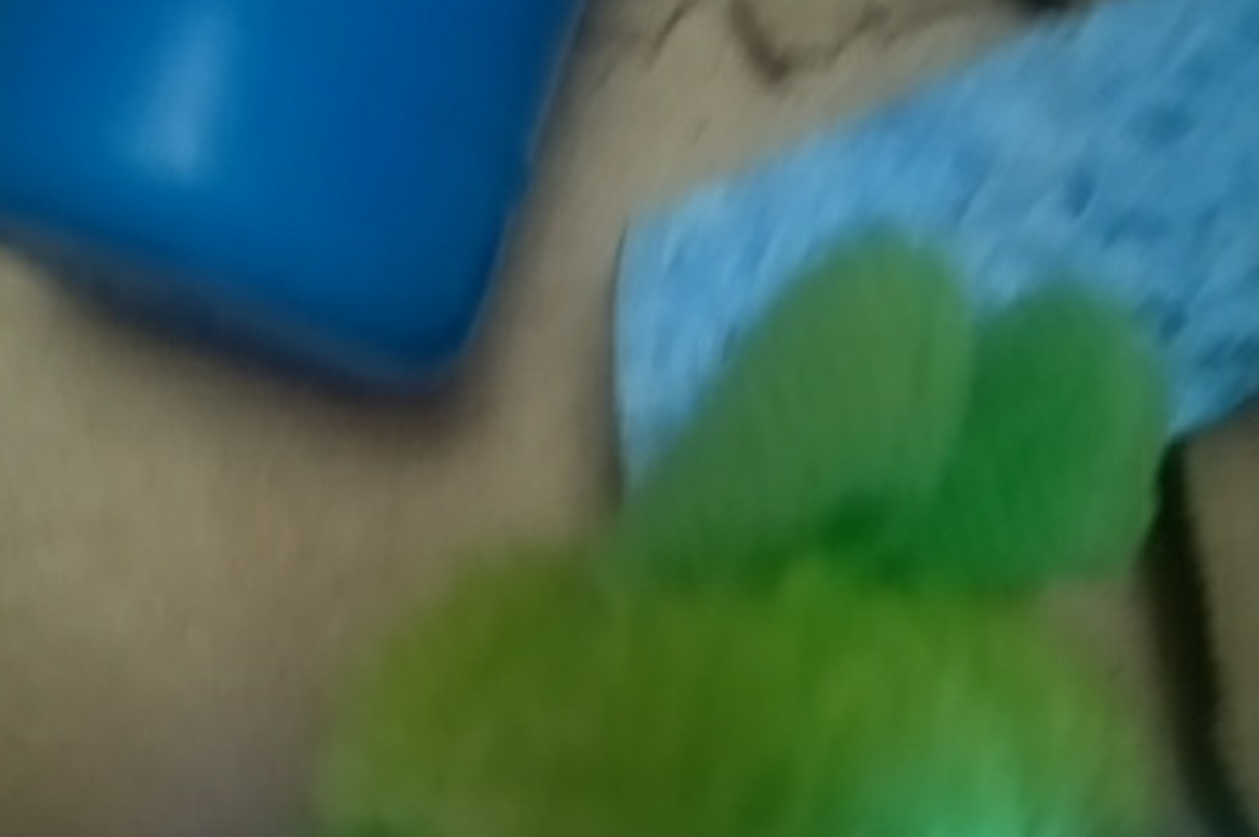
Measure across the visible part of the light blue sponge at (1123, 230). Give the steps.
Physical span ~ 2.7 cm
Edges: (1048, 30), (1196, 425)
Span in pixels = sqrt((1196 - 1048)**2 + (425 - 30)**2) = 422 px
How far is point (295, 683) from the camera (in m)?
0.087
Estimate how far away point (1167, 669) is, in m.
0.090
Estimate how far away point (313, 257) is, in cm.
6.6
